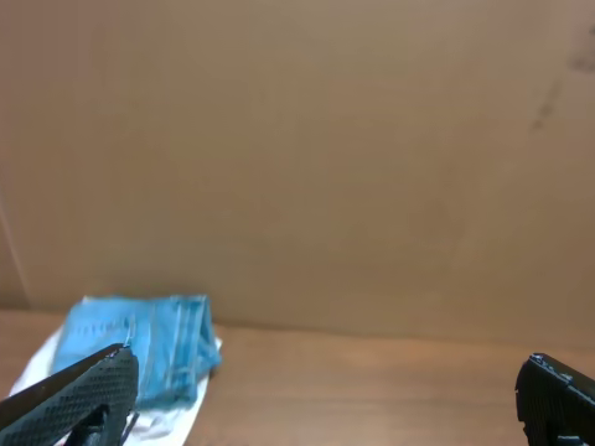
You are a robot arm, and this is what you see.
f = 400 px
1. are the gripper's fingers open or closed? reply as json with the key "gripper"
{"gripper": "open"}
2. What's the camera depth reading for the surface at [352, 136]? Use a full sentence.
The camera's distance to the surface at [352, 136] comes out to 634 millimetres.
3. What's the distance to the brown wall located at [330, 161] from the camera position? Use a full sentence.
The brown wall located at [330, 161] lies at roughly 658 millimetres from the camera.
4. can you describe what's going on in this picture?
a gripper's dark fingers poke in from the bottom corners, over a brown surface with a plain tan panel or wall behind it. on the left there's a crumpled light blue item lying on something flat and white. the rest of the surface looks clear, and the picture is a bit blurry.
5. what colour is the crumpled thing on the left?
light blue
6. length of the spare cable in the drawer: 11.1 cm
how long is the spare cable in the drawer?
11.1 cm
